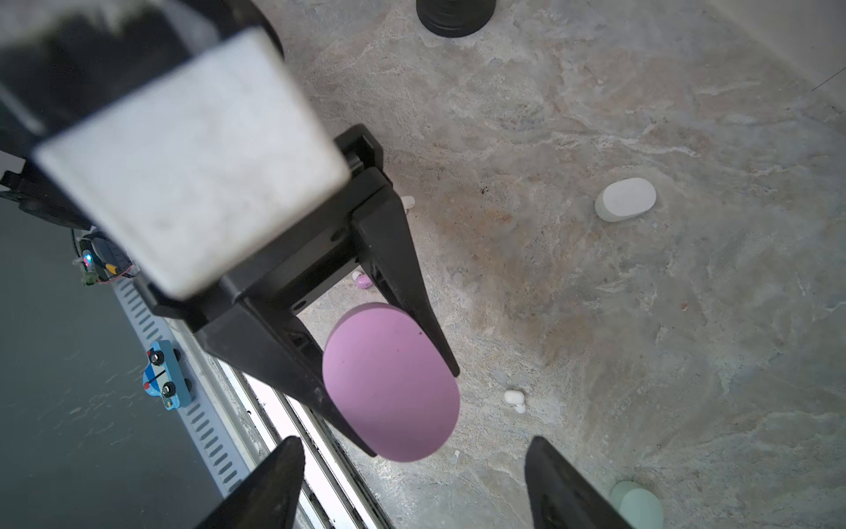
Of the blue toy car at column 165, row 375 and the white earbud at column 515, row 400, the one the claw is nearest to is the white earbud.
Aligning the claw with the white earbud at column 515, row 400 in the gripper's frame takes 11.5 cm right and 16.8 cm down.
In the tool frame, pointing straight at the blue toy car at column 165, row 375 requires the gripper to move down.
